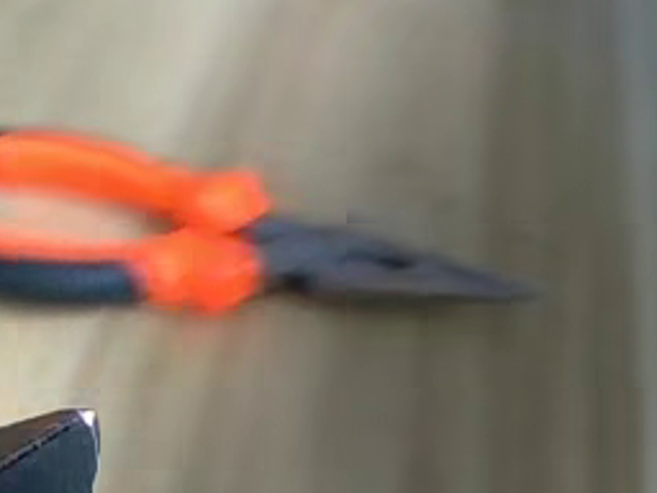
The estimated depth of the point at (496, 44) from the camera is 33.2 centimetres.
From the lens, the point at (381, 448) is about 21.8 centimetres away.
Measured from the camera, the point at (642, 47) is 33.5 centimetres away.
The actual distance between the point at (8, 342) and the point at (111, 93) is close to 9.4 centimetres.
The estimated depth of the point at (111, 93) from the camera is 30.0 centimetres.
